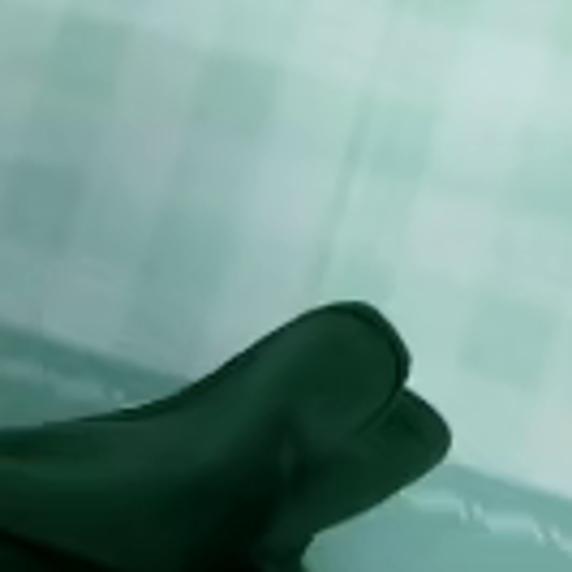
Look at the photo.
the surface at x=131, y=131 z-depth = 502 millimeters
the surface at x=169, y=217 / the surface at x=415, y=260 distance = 121 millimeters
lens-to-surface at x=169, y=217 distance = 492 millimeters
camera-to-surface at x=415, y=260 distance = 483 millimeters
